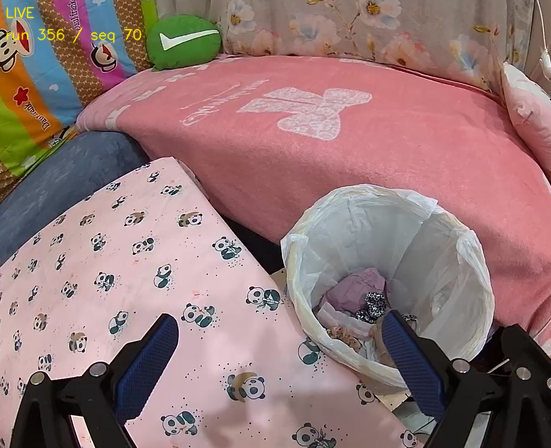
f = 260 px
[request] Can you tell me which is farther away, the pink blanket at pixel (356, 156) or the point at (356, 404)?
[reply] pink blanket at pixel (356, 156)
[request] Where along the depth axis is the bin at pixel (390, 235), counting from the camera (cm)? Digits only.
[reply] 35.5
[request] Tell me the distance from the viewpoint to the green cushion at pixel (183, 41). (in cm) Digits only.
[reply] 87.2
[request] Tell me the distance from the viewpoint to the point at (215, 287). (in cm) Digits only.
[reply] 26.2
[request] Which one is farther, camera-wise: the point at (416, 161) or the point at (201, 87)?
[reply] point at (201, 87)
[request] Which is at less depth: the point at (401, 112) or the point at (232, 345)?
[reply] point at (232, 345)
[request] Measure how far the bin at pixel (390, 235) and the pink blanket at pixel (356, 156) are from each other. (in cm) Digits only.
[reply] 12.7
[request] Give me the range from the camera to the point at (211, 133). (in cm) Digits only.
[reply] 44.1
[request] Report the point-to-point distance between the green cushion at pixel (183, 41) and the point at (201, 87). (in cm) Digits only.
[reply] 51.8
